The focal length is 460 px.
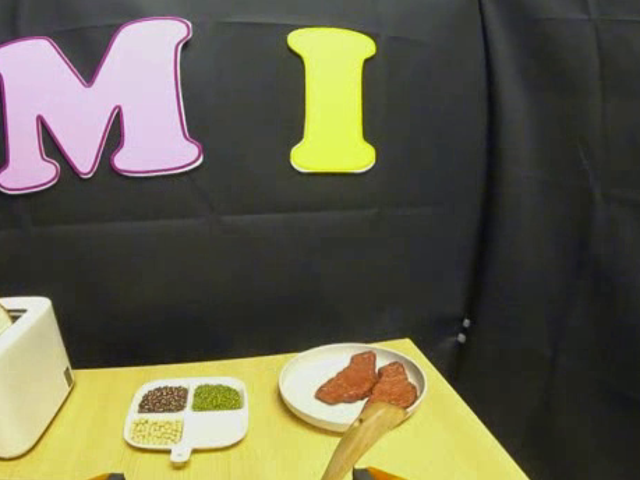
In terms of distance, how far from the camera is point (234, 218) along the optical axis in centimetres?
77.5

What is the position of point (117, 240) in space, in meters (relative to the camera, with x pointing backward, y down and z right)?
(-0.703, -0.003, -0.340)

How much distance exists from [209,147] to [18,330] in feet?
1.50

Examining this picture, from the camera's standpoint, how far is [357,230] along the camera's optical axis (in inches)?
34.52

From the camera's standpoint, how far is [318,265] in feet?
2.81

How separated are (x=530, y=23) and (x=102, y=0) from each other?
0.88 metres

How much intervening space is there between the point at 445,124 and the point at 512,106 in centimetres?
18.6

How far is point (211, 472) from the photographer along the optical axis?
414mm

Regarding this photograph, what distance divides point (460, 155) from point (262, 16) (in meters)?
0.53

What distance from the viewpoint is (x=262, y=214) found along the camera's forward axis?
31.24 inches

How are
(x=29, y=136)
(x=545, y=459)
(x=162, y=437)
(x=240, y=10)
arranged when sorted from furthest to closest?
(x=545, y=459), (x=240, y=10), (x=29, y=136), (x=162, y=437)

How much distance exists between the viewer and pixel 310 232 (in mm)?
836

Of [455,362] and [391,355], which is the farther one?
[455,362]

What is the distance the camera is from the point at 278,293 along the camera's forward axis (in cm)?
83.5

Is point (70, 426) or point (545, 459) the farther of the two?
point (545, 459)

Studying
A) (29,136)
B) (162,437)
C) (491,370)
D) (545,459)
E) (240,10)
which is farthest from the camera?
(491,370)

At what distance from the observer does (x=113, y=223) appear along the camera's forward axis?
69.5 centimetres

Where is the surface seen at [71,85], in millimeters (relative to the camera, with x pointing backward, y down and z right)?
(-618, -304, -393)

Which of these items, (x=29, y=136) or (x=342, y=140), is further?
(x=342, y=140)

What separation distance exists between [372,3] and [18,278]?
915 mm

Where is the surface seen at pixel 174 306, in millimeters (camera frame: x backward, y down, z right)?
(-762, 134, -258)

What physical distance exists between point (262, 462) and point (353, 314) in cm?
50.2

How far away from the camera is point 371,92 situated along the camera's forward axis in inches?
32.82
